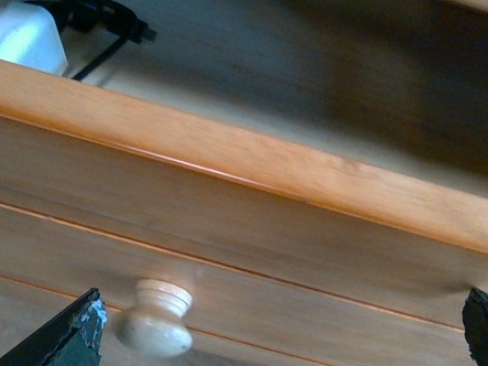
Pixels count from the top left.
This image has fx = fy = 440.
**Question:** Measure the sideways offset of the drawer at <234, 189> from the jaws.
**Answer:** Left: 0.9 centimetres.

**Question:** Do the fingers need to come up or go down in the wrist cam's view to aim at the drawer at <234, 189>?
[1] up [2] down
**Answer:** 1

